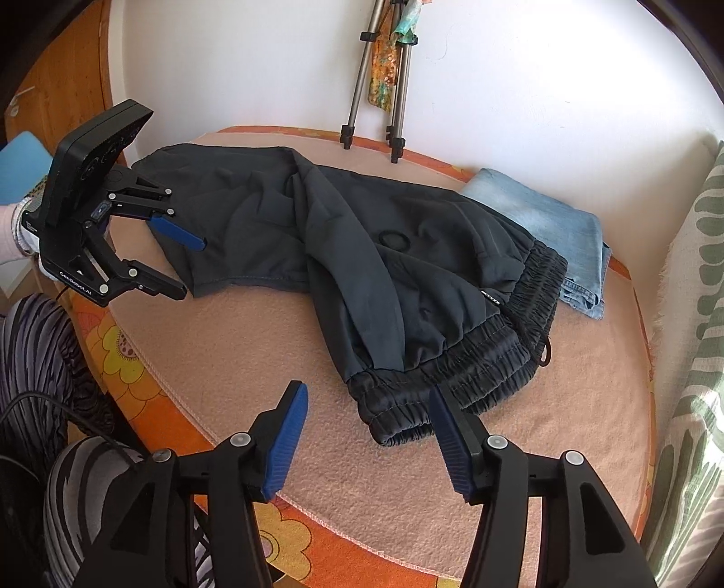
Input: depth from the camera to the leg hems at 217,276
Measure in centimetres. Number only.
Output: 24.5
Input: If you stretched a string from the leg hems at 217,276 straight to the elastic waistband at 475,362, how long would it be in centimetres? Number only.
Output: 24.2
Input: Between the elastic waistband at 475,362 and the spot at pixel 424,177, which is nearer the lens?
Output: elastic waistband at 475,362
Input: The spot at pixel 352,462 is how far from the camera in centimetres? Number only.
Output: 16.6
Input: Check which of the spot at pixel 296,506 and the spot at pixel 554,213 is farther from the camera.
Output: spot at pixel 554,213
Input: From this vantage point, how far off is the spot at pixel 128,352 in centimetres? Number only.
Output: 19.7
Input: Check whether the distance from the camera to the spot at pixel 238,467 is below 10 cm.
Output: Yes
